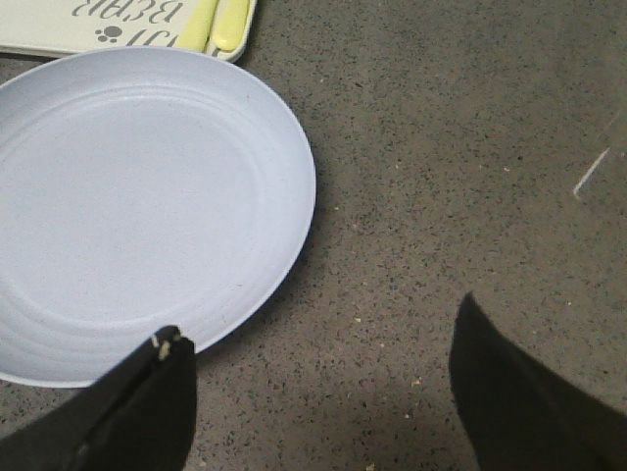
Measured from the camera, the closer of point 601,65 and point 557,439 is point 557,439.
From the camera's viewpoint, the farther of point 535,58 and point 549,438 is point 535,58.
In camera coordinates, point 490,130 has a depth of 13.4 inches.
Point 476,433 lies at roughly 4.0 inches from the camera.
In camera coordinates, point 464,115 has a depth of 13.7 inches.
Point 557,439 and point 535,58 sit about 14.9 inches from each other.
